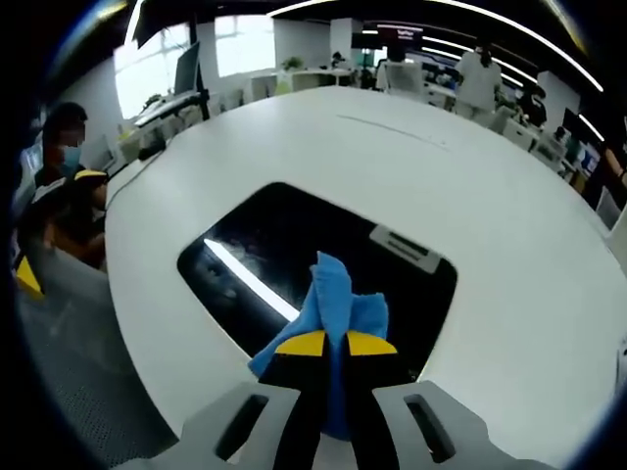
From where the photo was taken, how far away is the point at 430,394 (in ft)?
0.162

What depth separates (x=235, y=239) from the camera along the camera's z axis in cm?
18.4

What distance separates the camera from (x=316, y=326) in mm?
113

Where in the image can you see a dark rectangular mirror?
[284, 257]

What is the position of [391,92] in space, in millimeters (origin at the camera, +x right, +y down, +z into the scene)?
(686, -1511, 1652)

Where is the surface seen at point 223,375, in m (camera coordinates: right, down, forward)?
(-0.070, 0.094, 0.109)

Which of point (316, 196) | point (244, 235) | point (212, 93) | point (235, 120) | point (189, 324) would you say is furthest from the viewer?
point (212, 93)

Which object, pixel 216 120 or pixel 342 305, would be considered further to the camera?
pixel 216 120

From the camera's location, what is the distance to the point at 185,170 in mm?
301

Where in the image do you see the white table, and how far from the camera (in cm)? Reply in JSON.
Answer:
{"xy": [491, 197], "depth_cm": 25.1}

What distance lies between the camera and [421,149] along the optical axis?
0.344 metres

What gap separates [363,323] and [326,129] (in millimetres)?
393

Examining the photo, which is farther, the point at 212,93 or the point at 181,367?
the point at 212,93

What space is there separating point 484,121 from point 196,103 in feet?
8.313

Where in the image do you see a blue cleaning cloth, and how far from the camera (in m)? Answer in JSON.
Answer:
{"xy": [332, 299], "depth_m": 0.117}

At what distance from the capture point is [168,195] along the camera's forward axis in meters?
0.252

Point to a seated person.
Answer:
[59,185]

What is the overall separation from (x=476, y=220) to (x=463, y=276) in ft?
0.329

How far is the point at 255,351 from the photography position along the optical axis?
0.391 ft

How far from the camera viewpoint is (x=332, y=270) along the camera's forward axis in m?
0.130

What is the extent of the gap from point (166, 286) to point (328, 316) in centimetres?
15.9
